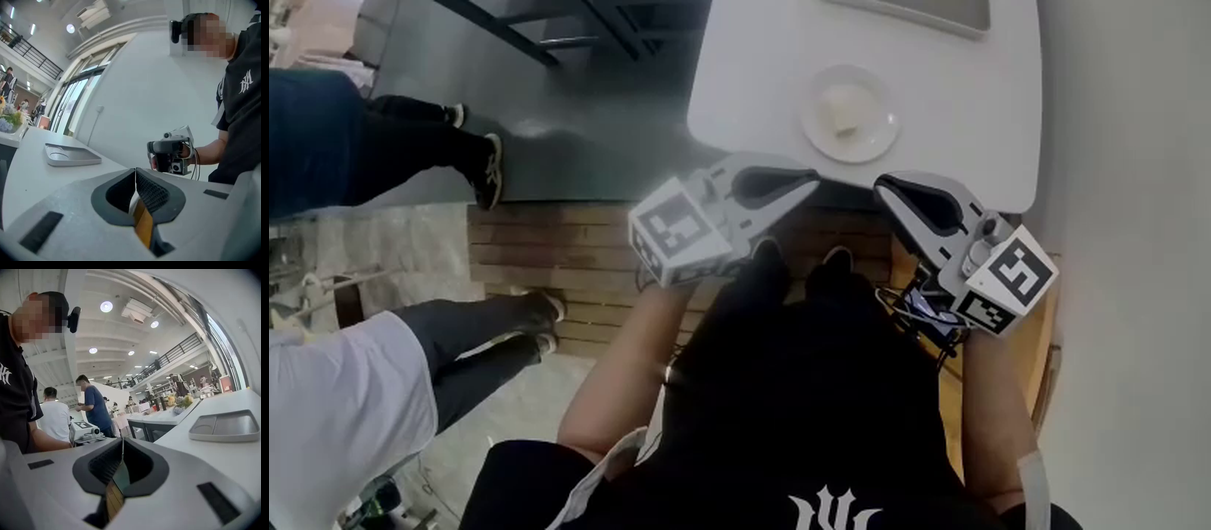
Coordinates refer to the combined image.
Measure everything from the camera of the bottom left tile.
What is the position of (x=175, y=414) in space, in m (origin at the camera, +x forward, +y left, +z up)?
(0.941, -0.586, -0.188)

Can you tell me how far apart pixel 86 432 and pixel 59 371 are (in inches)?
109.78

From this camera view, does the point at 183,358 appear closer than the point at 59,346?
No

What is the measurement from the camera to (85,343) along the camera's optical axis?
345.2 centimetres

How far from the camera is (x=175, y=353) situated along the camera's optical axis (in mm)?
4402

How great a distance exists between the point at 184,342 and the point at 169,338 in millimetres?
1083

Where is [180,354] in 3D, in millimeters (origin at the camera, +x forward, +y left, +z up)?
(4223, -3200, 2860)

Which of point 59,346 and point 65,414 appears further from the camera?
point 59,346

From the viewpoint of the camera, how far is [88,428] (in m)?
0.220

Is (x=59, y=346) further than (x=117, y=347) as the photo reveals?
No

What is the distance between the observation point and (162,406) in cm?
99.8

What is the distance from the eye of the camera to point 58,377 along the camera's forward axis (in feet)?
6.751

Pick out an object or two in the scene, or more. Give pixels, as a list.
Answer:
- tray (225, 427)

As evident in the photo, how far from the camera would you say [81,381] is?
1.202m

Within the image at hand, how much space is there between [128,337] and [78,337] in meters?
2.926

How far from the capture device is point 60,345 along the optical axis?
1135 millimetres

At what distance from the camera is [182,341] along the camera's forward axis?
3748 mm

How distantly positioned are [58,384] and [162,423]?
12.131 ft
